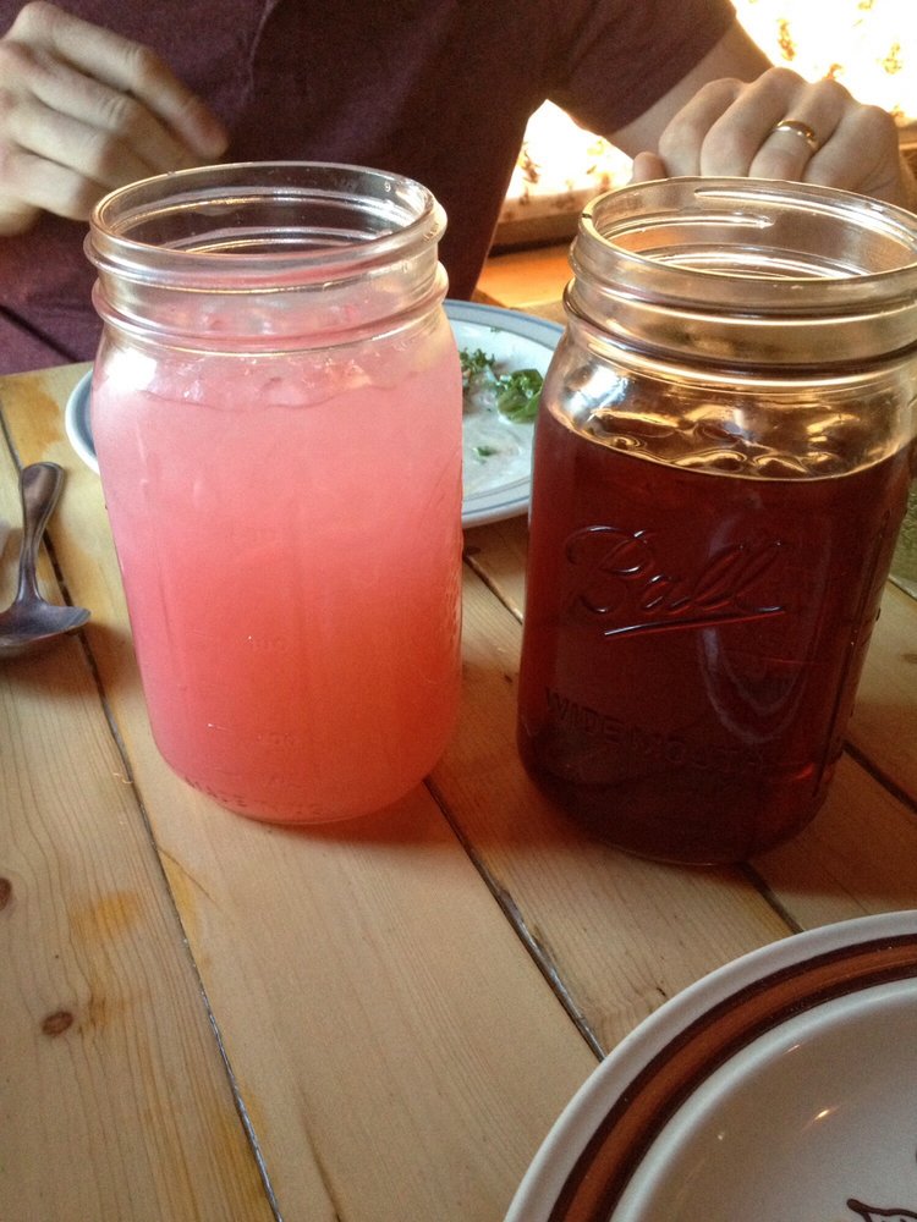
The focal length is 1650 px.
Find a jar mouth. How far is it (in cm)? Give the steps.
Position in the image: (262, 225)
Edge pixels: (88, 235), (443, 215)
Apparent span = √((443 - 88)² + (235 - 215)²) = 356 px
True span ≈ 9.6 cm
Distance = focal length · true span / apparent span = 1650 · 9.6 / 356 = 44.5 cm
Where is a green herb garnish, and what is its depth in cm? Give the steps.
Position in the image: (501, 385)
Edge pixels: (459, 354), (537, 408)
Apparent span = √((537 - 459)² + (408 - 354)²) = 95 px
True span ≈ 3.7 cm
Distance = focal length · true span / apparent span = 1650 · 3.7 / 95 = 64.3 cm
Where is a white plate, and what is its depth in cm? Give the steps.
Position in the image: (482, 480)
Edge pixels: (67, 429), (544, 370)
Apparent span = √((544 - 67)² + (429 - 370)²) = 481 px
True span ≈ 18.5 cm
Distance = focal length · true span / apparent span = 1650 · 18.5 / 481 = 63.5 cm
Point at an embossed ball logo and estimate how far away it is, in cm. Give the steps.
Position in the image: (662, 592)
Edge pixels: (569, 579), (769, 589)
Apparent span = √((769 - 569)² + (589 - 579)²) = 200 px
True span ≈ 5.0 cm
Distance = focal length · true span / apparent span = 1650 · 5.0 / 200 = 41.2 cm
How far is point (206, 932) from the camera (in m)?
0.430
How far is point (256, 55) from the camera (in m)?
0.743
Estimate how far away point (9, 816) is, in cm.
46.0
